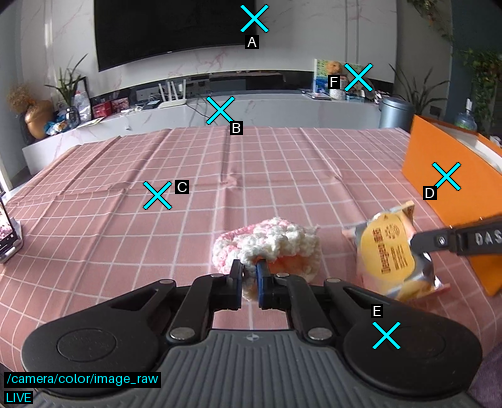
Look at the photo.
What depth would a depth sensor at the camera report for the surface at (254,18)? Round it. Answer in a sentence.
The distance from the camera to the surface at (254,18) is 1.14 m.

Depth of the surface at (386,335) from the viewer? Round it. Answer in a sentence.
The surface at (386,335) sits 0.05 m from the camera.

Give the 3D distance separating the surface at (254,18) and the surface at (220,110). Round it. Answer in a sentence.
The surface at (220,110) lies at a distance from the surface at (254,18) of about 0.69 m.

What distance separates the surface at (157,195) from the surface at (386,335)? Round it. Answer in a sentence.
Between the surface at (157,195) and the surface at (386,335), the distance is 0.34 m.

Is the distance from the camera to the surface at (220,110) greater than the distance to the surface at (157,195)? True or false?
True.

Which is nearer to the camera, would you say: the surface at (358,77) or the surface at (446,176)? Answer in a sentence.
From the camera's viewpoint, the closer of the surface at (358,77) and the surface at (446,176) is the surface at (446,176).

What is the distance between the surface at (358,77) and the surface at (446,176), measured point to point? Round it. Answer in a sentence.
The surface at (358,77) and the surface at (446,176) sit about 1.61 m from each other.

